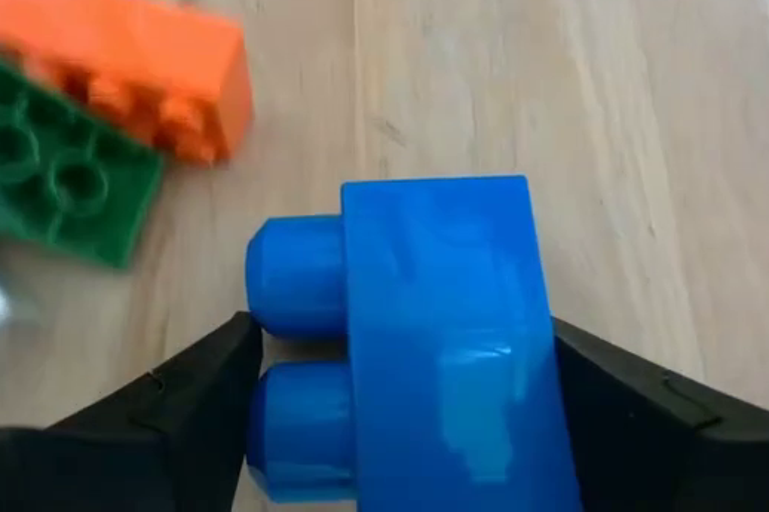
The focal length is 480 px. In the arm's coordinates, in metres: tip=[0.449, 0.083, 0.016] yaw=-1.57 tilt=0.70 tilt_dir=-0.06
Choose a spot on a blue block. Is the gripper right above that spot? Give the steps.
Blue block: at (441, 334)
Where the gripper would land: (387, 328)
Offset right in the image ≈ 0.007 m
Offset up in the image ≈ -0.005 m
Image right, in the arm's axes = (cos(yaw), sin(yaw)) = (cos(-1.57), sin(-1.57)) = (0.001, -1.000)
Image up, in the arm's axes = (-sin(yaw), cos(yaw)) = (1.000, 0.001)
Move = offset right × image right + offset up × image up = 0.007 × (0.001, -1.000) + (-0.005) × (1.000, 0.001) = (-0.005, -0.007) m
Goal = tip + move = (0.449, 0.083) + (-0.005, -0.007) = (0.444, 0.076) m
Distance to move = √((-0.005)² + (-0.007)²) = 0.009 m
Lined up (within 0.02 m)? 0.009 < 0.02, so yes
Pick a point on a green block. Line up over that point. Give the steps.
Green block: at (12, 155)
Where the gripper would land: (387, 328)
Offset right in the image ≈ -0.077 m
Offset up in the image ≈ 0.029 m
Image right, in the arm's axes = (cos(yaw), sin(yaw)) = (cos(-1.57), sin(-1.57)) = (0.001, -1.000)
Image up, in the arm's axes = (-sin(yaw), cos(yaw)) = (1.000, 0.001)
Move = offset right × image right + offset up × image up = -0.077 × (0.001, -1.000) + 0.029 × (1.000, 0.001) = (0.029, 0.077) m
Goal = tip + move = (0.449, 0.083) + (0.029, 0.077) = (0.478, 0.160) m
Distance to move = √(0.029² + 0.077²) = 0.082 m
Already lined up (within 0.02 m)? 0.082 ≥ 0.02, so no
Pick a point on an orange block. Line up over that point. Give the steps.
Orange block: at (86, 52)
Where the gripper would land: (387, 328)
Offset right in the image ≈ -0.064 m
Offset up in the image ≈ 0.050 m
Image right, in the arm's axes = (cos(yaw), sin(yaw)) = (cos(-1.57), sin(-1.57)) = (0.001, -1.000)
Image up, in the arm's axes = (-sin(yaw), cos(yaw)) = (1.000, 0.001)
Move = offset right × image right + offset up × image up = -0.064 × (0.001, -1.000) + 0.050 × (1.000, 0.001) = (0.050, 0.064) m
Goal = tip + move = (0.449, 0.083) + (0.050, 0.064) = (0.499, 0.147) m
Distance to move = √(0.050² + 0.064²) = 0.081 m
Already lined up (within 0.02 m)? 0.081 ≥ 0.02, so no
